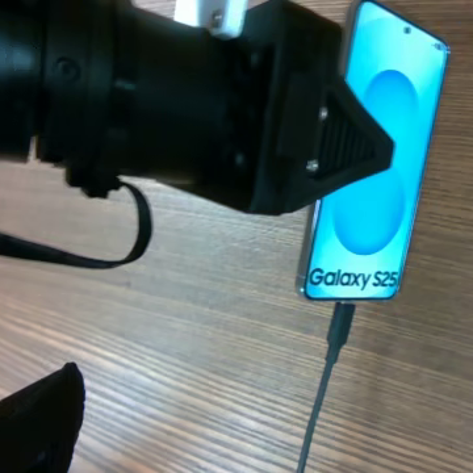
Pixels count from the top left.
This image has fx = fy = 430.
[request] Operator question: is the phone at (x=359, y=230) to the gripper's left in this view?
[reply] no
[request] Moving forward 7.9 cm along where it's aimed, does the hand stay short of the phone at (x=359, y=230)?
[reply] yes
